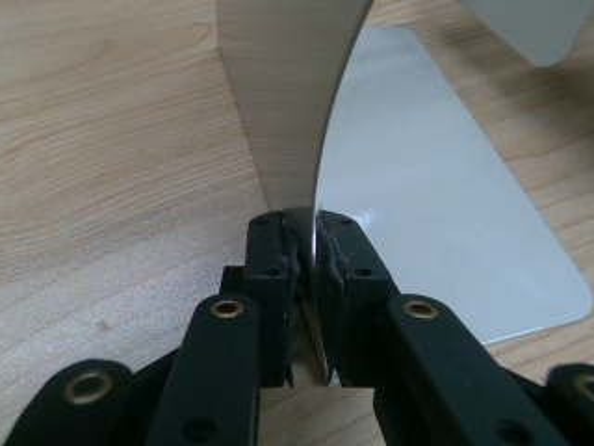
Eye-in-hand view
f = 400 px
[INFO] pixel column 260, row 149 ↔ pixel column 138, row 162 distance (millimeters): 42
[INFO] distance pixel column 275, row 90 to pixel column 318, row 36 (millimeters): 24
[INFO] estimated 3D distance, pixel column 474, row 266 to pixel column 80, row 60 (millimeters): 158
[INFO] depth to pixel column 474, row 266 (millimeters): 124
